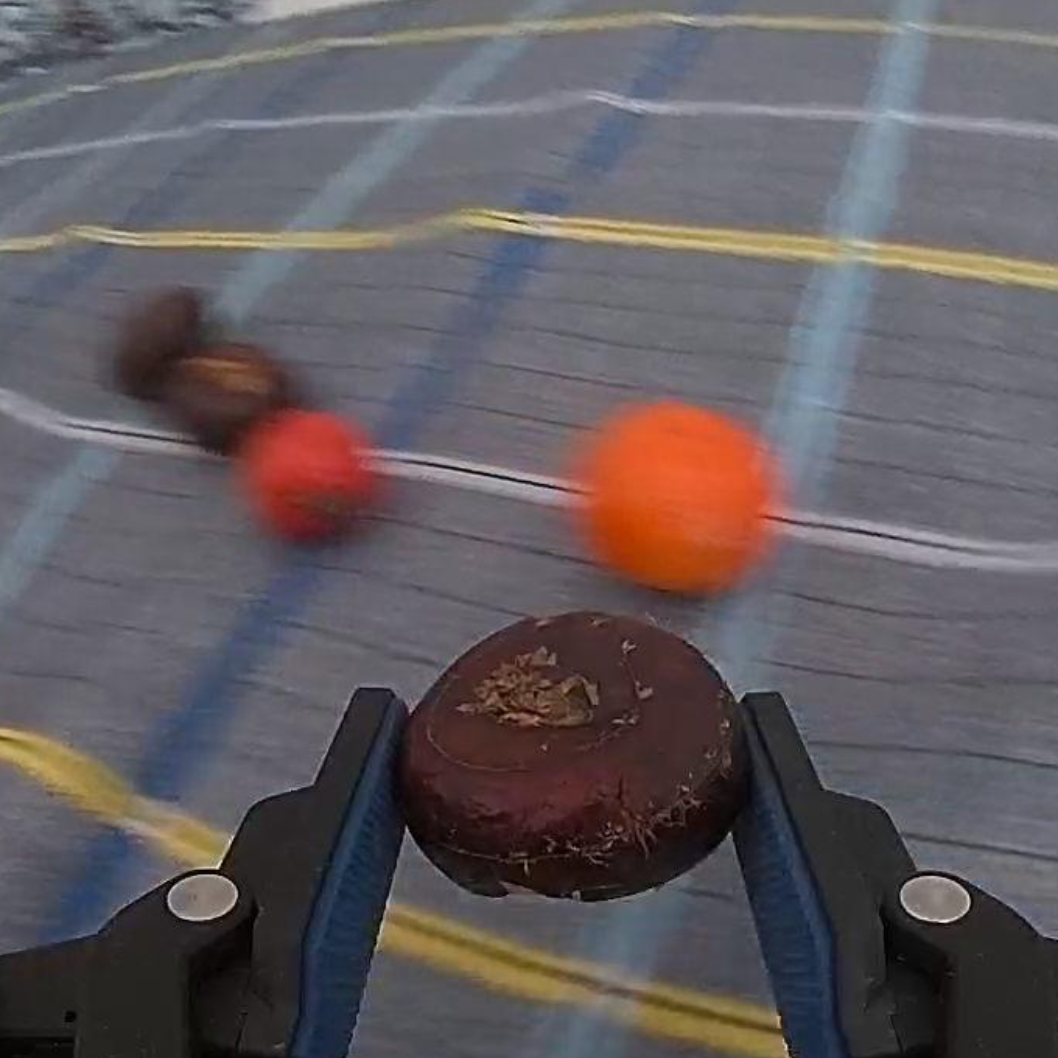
Q: If a depth image from this camera shows near things brighter, would the small red fruit seen at x=304, y=467 appear brighter than the dark brown fruit seen at x=571, y=761?
A. yes B. no
A: B. no
Q: Reading the photo as a north-up map, which of the small red fruit seen at x=304, y=467 or the dark brown fruit seen at x=571, y=761 would you reach first when walking in from its northern edge?
A. the dark brown fruit B. the small red fruit
A: B. the small red fruit
Q: Listing the dark brown fruit seen at x=571, y=761 and the small red fruit seen at x=304, y=467 by position from left to right, someone accidentally reversed the order. Which ended up last, the dark brown fruit seen at x=571, y=761 or the small red fruit seen at x=304, y=467?
A. the small red fruit B. the dark brown fruit
A: A. the small red fruit
Q: Does the dark brown fruit seen at x=571, y=761 fall short of being as far from the camera as the small red fruit seen at x=304, y=467?
A. no B. yes
A: B. yes
Q: In a coordinate system for this image where y increases upward, would the small red fruit seen at x=304, y=467 get a higher y value than the dark brown fruit seen at x=571, y=761?
A. no B. yes
A: B. yes
Q: If the column index for the dark brown fruit seen at x=571, y=761 were accidentally copied from the small red fruit seen at x=304, y=467, would it be too small or too large, with columns numbered left to right?
A. too large B. too small
A: B. too small
